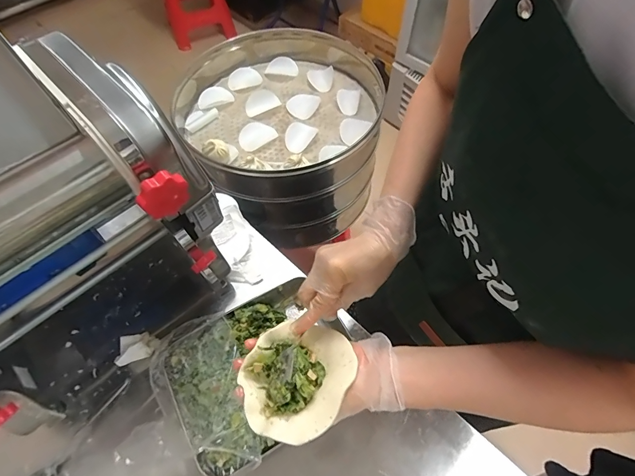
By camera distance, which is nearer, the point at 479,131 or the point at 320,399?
the point at 479,131

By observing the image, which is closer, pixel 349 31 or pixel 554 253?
pixel 554 253

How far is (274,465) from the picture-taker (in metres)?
0.479

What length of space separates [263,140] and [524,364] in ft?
2.419

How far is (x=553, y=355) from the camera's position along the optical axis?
0.321 m

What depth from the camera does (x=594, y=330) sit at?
9.35 inches

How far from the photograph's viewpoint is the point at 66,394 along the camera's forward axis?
0.528 metres

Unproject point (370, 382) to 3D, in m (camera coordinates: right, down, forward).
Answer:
(0.052, 0.142, 0.347)

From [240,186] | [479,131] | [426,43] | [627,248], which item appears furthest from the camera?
[426,43]

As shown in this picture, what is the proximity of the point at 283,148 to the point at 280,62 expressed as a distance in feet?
1.073

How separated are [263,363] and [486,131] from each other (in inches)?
11.81

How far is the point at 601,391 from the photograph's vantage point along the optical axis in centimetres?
28.1

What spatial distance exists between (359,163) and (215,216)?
1.520 ft

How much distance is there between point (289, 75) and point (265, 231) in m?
0.461

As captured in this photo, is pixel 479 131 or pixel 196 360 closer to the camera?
pixel 479 131

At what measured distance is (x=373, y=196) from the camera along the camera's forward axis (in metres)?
1.127

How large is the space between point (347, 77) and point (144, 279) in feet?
2.440

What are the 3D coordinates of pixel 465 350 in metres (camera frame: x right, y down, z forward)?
(0.149, 0.113, 0.359)

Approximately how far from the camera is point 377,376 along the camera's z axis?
1.144ft

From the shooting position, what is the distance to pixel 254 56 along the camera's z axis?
3.410 feet

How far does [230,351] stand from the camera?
511mm

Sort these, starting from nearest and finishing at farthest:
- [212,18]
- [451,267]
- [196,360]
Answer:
[451,267] → [196,360] → [212,18]

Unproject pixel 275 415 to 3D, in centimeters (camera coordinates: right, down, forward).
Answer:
(-4.1, 17.5, 35.0)
